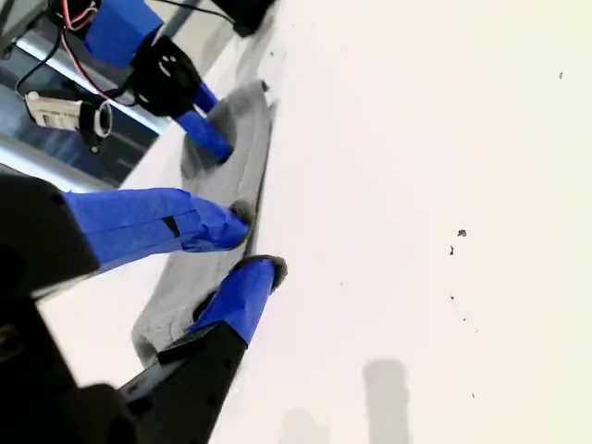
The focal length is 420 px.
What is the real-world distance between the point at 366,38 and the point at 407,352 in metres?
0.24

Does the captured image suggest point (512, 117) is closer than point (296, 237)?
Yes

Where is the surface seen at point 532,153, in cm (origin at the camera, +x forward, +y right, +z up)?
(17.3, 9.6, 2.8)

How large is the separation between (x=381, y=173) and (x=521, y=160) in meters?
0.07

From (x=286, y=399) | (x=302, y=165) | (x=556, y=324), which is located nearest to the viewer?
(x=556, y=324)

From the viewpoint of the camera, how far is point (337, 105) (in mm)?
302

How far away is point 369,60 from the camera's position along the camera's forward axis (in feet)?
0.99

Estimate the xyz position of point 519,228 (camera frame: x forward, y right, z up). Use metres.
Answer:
(0.162, 0.085, -0.002)

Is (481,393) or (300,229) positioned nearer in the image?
(481,393)

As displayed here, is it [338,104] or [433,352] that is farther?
[338,104]

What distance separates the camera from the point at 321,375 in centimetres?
19.7

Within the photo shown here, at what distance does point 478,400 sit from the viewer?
14.4 cm

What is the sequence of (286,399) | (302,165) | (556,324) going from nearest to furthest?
1. (556,324)
2. (286,399)
3. (302,165)

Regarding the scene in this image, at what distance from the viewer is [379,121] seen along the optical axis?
0.840 ft

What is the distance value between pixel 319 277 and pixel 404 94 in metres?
0.12

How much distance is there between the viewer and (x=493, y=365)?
0.15 meters

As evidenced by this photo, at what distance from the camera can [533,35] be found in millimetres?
203

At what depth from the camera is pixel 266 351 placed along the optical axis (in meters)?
0.23

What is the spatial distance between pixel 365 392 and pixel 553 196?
0.352 ft

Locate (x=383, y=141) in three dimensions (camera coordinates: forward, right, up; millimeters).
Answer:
(245, 49, 47)

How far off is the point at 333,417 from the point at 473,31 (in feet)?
0.71

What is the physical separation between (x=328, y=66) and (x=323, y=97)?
0.125ft

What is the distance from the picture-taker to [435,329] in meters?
0.17
